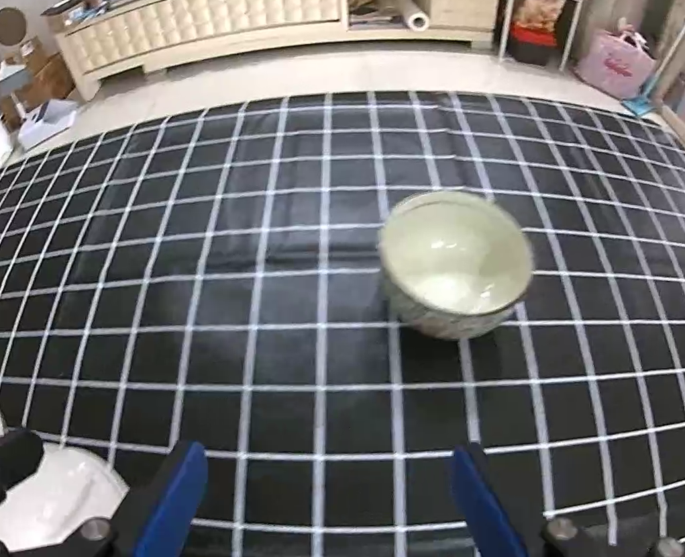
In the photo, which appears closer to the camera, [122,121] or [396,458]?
[396,458]

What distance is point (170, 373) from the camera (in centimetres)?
27.0

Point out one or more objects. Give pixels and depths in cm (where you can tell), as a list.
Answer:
- white bowl [58, 506]
- patterned bowl [457, 265]: 29.9 cm

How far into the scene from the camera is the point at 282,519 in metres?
0.214

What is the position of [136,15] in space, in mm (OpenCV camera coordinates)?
(-739, -1020, 1164)

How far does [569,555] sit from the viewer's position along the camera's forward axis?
0.057 meters

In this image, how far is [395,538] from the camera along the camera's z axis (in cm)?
20.5

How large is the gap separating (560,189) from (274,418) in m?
0.340

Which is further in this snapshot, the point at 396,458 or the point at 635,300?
the point at 635,300

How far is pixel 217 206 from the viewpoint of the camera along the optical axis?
1.185 ft

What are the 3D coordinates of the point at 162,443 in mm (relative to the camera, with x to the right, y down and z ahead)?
(-123, 108, 241)

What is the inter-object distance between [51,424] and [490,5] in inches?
69.29

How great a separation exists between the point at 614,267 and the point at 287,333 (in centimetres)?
28.9

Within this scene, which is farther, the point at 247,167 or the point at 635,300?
the point at 247,167

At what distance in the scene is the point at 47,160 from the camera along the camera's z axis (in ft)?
1.473

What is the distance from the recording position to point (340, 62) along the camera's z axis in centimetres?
135.6

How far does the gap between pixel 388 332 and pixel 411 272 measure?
48mm

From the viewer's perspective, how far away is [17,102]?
117.6cm
